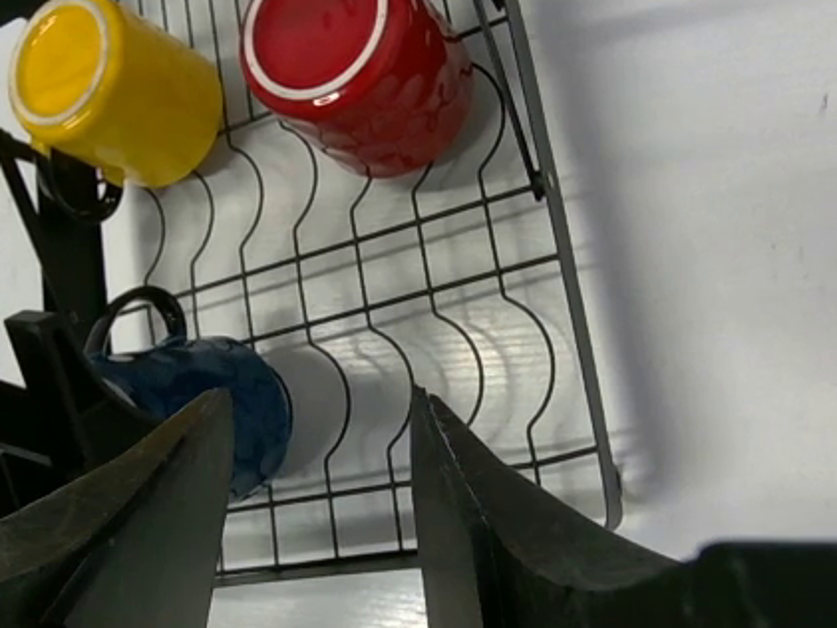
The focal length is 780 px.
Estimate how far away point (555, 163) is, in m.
0.393
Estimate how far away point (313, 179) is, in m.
0.444
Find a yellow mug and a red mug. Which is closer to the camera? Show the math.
Yellow mug: at (106, 90), depth: about 39.0 cm
Red mug: at (350, 52), depth: about 32.3 cm
Comparison: 32.3 < 39.0
Closer to the camera: red mug
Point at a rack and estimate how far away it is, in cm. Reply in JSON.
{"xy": [372, 289], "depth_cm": 42.4}
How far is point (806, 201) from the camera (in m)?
0.341
